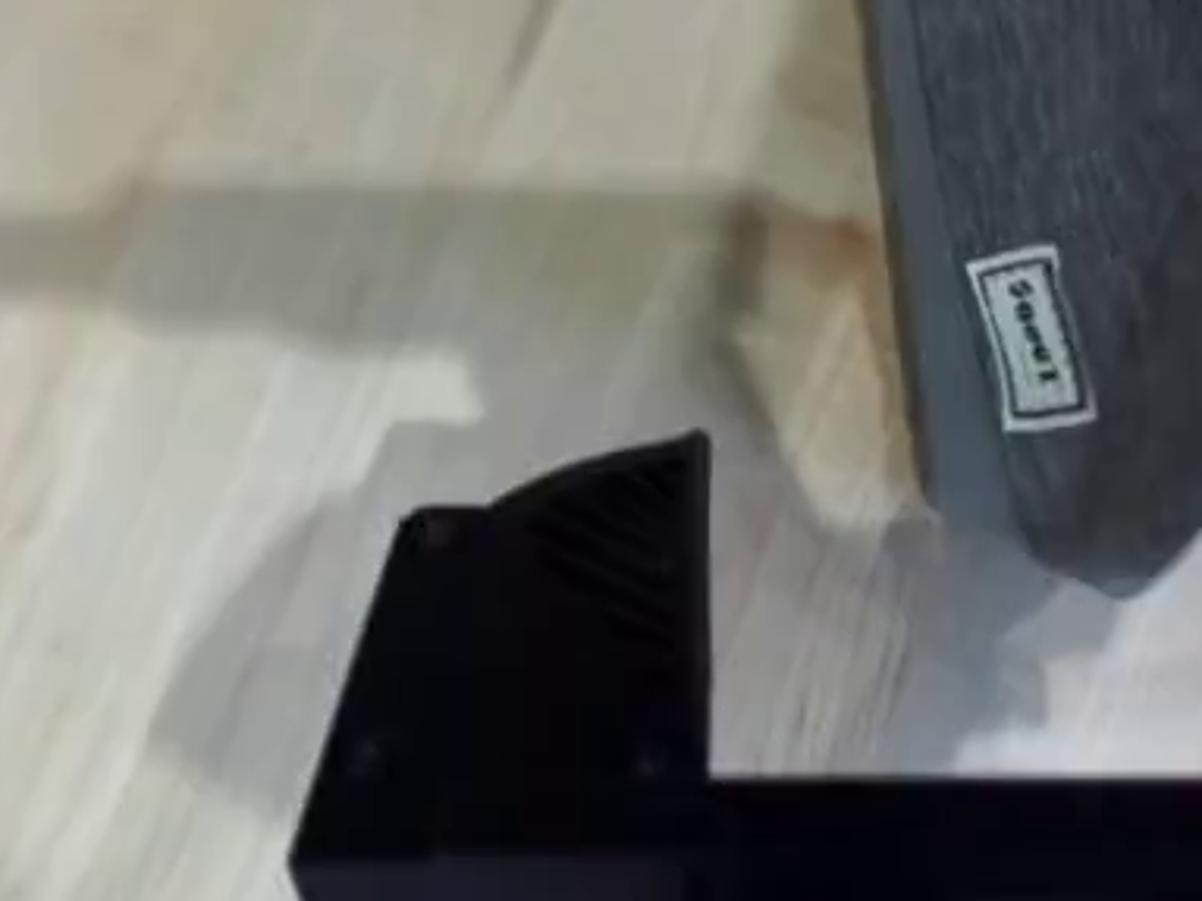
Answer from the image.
Operator: distance camera the small side label at x=1021, y=299
Use a full sentence.
Robot: The camera's distance to the small side label at x=1021, y=299 comes out to 23.9 centimeters.
Operator: how long is the small side label at x=1021, y=299 actually, not in the image
Use a full sentence.
Robot: Based on the photo, the length of the small side label at x=1021, y=299 is estimated at 3.8 centimeters.
